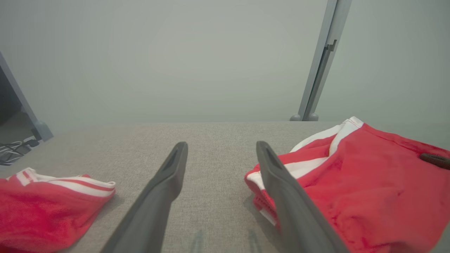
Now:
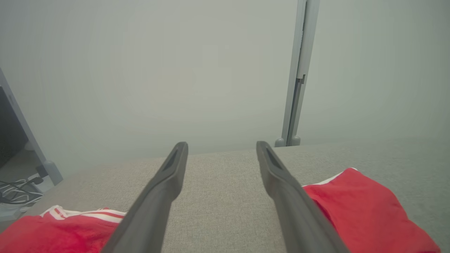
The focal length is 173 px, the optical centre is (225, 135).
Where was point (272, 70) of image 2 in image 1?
[298, 30]
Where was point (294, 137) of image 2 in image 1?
[312, 114]
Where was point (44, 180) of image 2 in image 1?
[39, 143]
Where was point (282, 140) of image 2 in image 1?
[298, 116]
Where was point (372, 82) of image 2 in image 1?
[410, 58]
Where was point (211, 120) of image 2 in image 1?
[221, 87]
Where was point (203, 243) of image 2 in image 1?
[212, 232]
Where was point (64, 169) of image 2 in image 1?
[58, 132]
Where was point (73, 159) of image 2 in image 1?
[66, 121]
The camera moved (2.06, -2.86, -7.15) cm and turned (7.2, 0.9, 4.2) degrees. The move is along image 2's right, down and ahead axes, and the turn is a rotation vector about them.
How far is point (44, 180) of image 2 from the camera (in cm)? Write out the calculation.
Same point in image 1: (39, 143)
Lens distortion: too large to triangulate
Estimated depth ≈ 88.9 cm
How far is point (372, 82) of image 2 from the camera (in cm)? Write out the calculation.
Same point in image 1: (410, 58)
Lens distortion: too large to triangulate
Estimated depth ≈ 67.7 cm
